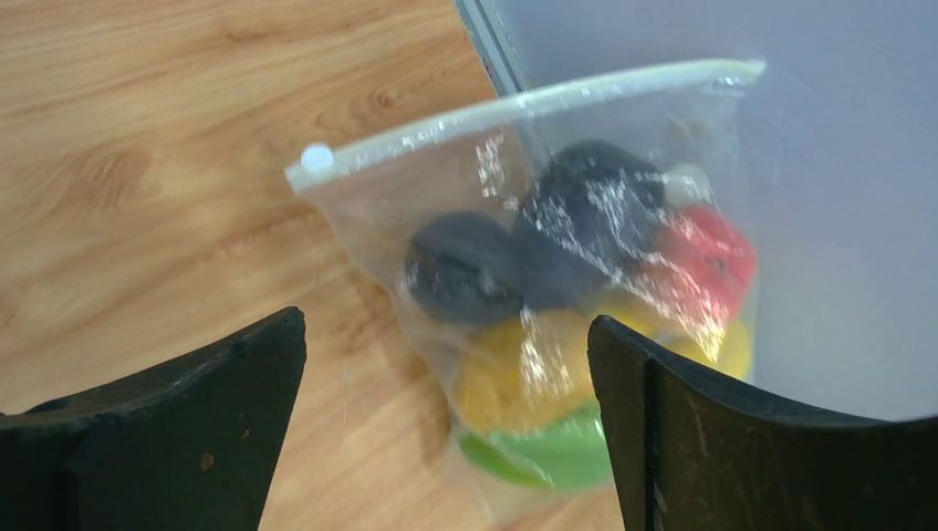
The fingertips would draw level with the bag at x=535, y=212 after a forward move of 0.117m.
With respect to the fingers, the bag at x=535, y=212 is located on the right.
